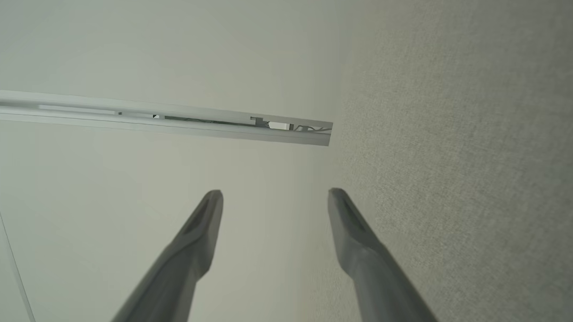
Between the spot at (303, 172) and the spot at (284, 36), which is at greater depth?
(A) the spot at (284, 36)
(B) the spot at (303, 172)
B
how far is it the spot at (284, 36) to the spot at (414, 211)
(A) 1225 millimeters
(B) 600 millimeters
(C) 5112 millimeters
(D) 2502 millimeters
B
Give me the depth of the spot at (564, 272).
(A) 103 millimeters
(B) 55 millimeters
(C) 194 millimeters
A
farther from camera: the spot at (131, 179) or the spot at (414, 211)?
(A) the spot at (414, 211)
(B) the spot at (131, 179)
B
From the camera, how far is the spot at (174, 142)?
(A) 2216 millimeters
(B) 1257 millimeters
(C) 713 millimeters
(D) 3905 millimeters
C
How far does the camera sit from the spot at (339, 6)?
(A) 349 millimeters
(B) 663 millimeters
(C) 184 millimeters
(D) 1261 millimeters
B
